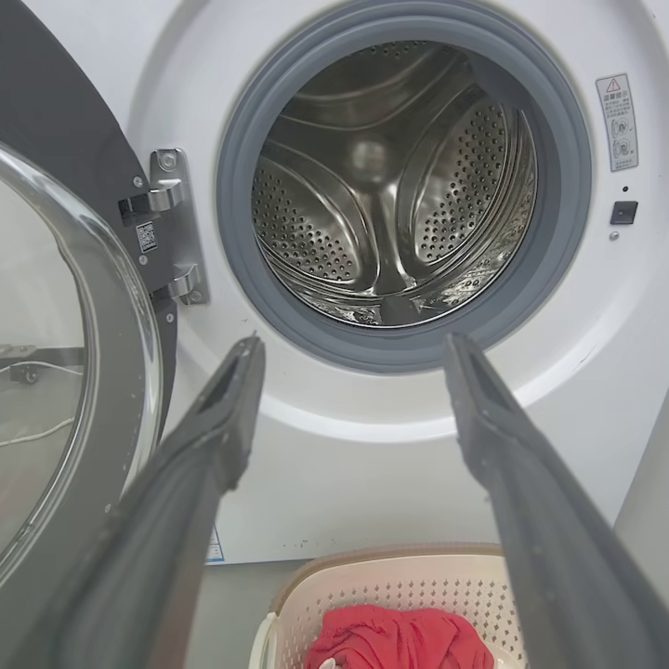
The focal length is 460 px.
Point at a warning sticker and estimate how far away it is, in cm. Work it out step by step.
Location: (616, 122)
Edge pixels: (611, 76), (627, 168)
Size in the image = sqrt((627 - 611)^2 + (168 - 76)^2) = 93 px
Real size: about 8.2 cm
Distance = focal length * real size / size in the image = 460 * 8.2 / 93 = 40.6 cm
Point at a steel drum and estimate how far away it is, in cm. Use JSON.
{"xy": [389, 196], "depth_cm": 80.0}
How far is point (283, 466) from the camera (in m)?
0.54
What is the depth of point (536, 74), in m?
0.37
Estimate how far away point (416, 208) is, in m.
0.80
